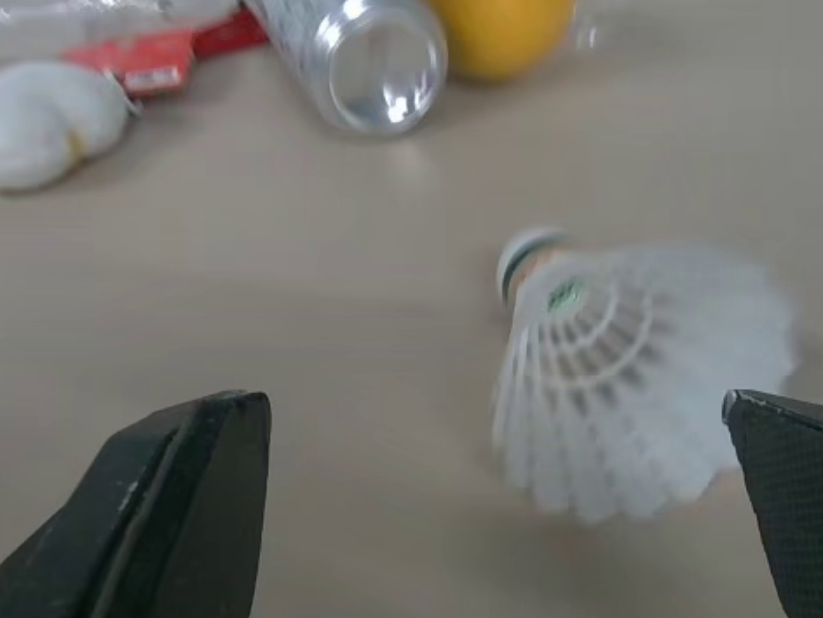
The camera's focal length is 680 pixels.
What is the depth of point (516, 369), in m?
0.17
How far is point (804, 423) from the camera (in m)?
0.08
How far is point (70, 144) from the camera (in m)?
0.27
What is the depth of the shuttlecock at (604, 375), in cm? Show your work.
Actual size: about 6.9 cm
Edges: (502, 373), (786, 381)
Size in pixels = sqrt((786 - 502)^2 + (381 - 373)^2) = 284 px
Depth = focal length * actual size / size in pixels = 680 * 6.9 / 284 = 16.5 cm
